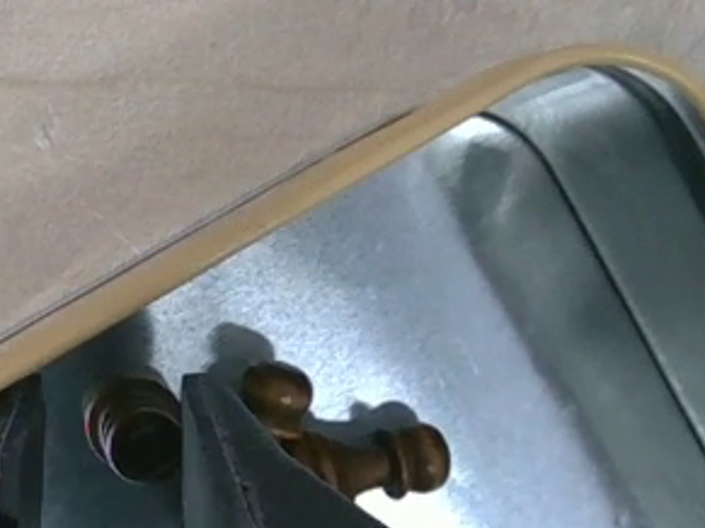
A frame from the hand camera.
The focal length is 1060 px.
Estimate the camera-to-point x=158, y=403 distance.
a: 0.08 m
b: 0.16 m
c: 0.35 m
b
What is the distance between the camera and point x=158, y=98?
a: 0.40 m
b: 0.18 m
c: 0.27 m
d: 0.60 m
b
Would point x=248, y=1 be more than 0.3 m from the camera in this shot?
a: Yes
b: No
b
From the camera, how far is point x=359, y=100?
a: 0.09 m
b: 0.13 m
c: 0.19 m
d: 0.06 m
c
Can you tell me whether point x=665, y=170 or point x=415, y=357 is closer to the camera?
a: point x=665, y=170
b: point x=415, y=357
a
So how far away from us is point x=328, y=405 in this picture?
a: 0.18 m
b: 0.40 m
a
